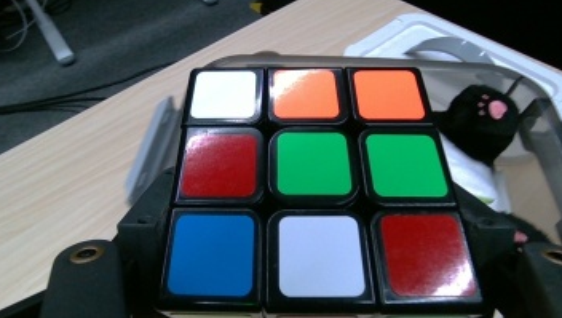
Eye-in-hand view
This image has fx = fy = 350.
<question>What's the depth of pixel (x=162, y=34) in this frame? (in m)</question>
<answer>1.63</answer>
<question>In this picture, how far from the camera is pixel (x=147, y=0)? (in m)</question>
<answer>1.82</answer>
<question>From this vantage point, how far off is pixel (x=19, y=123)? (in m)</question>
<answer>1.28</answer>
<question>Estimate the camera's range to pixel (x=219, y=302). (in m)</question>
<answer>0.06</answer>
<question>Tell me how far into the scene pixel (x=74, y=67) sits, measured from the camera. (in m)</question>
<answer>1.48</answer>
